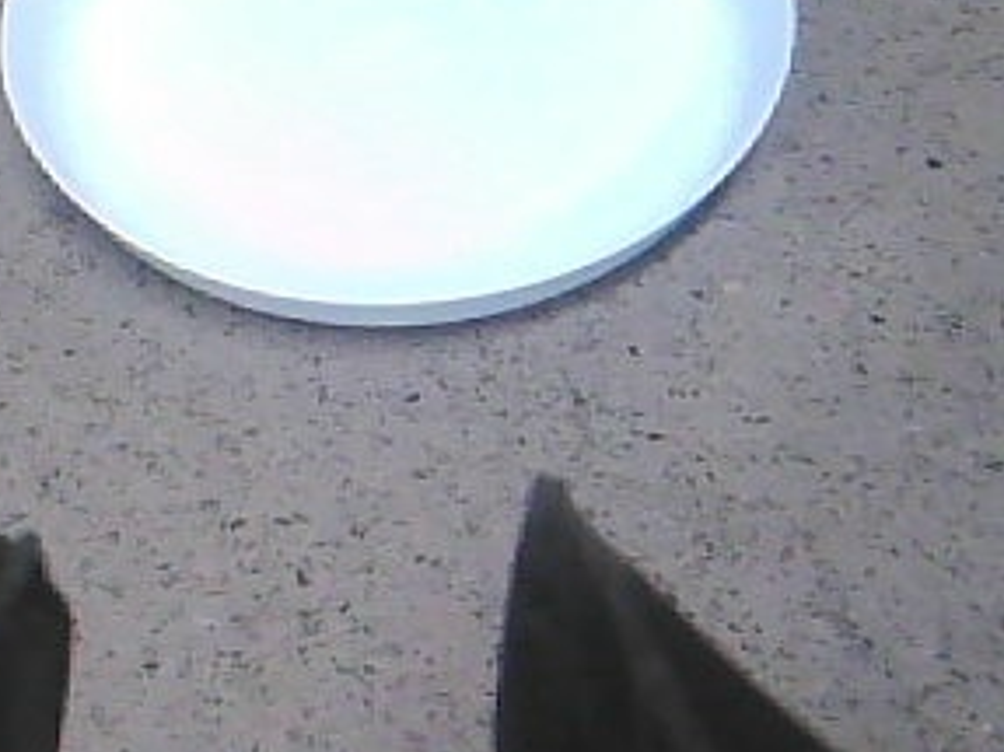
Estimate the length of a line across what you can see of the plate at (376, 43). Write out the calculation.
Real size ≈ 18.1 cm
Opposite edges: (1, 43), (788, 43)
Size in the image = 788 − 1 = 787 px
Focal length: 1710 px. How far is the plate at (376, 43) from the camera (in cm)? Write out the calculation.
Distance from the camera = focal length × real size / size in the image = 1710 × 18.1 / 787 = 39.3 cm
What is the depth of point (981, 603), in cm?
31.5
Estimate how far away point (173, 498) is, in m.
0.344
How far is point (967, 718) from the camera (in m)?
0.301
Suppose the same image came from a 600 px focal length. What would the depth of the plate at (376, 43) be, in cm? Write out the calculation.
Distance from the camera = focal length × real size / size in the image = 600 × 18.1 / 787 = 13.8 cm
